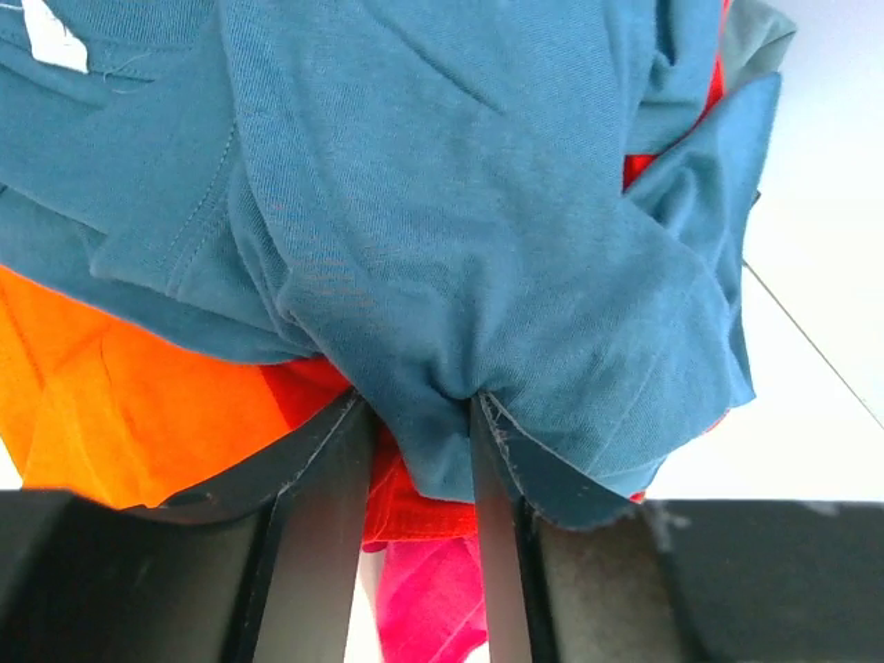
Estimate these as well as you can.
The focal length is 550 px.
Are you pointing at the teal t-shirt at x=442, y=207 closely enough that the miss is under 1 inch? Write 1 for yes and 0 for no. 0
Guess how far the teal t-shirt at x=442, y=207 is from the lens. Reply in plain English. 5.1 inches, roughly.
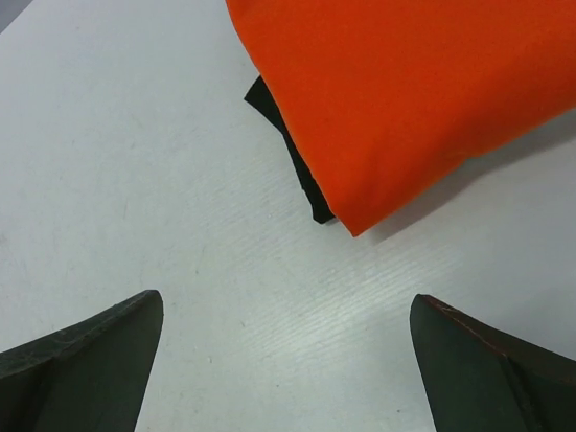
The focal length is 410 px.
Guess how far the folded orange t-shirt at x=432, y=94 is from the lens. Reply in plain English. 8.3 inches, roughly.
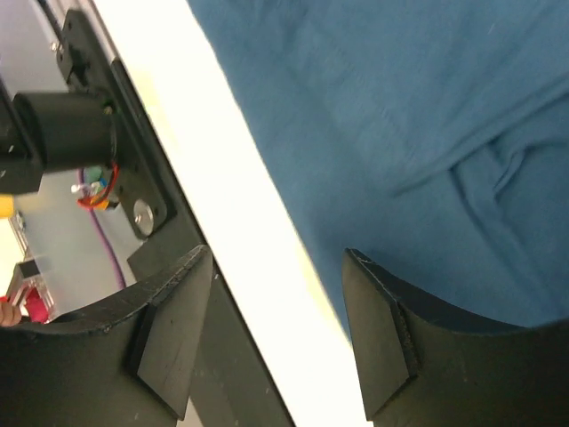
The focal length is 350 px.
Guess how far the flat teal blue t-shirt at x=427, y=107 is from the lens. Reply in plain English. 5.4 inches, roughly.
